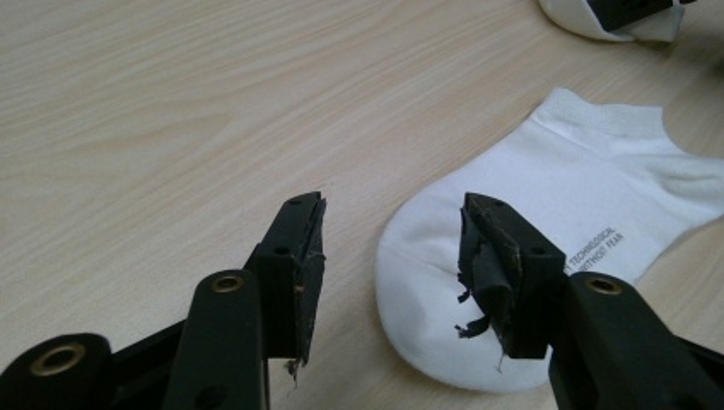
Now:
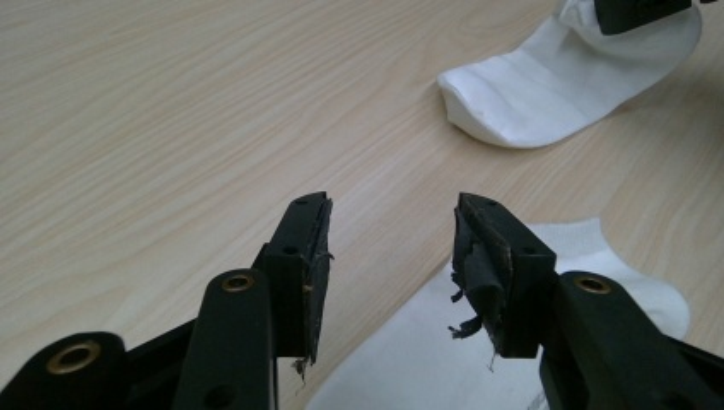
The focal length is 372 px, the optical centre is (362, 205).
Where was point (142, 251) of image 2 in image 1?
[242, 92]
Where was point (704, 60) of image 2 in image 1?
out of view
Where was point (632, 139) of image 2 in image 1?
[691, 62]
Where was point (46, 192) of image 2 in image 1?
[152, 39]
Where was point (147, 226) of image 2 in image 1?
[245, 74]
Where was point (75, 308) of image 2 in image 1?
[185, 125]
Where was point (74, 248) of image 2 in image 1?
[180, 83]
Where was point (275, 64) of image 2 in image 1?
out of view
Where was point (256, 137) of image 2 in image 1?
[340, 21]
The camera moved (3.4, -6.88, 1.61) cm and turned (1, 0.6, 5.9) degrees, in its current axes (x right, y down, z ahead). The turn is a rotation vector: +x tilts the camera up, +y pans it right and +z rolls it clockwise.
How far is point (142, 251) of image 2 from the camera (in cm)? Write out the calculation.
In image 1: (242, 92)
Lens distortion: small
Corrected for the turn = (242, 92) rotated by (-1, -0.6, -5.9) degrees = (228, 112)
Parallax in y = 112 - 251 = -139 px
Pixels from centre = 112 - 205 = -93 px
Depth = (focal length · move down - pixels from centre · move ahead) / parallax = (372 · (-6.88) - (-93) · 1.61) / (-139) = (-2559.36 - (-149.73)) / (-139) = -2409.63 / (-139) = 17.3 cm
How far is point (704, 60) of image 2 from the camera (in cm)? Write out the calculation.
In image 1: out of view, so can't triangulate
Estimated depth ≈ 28.0 cm
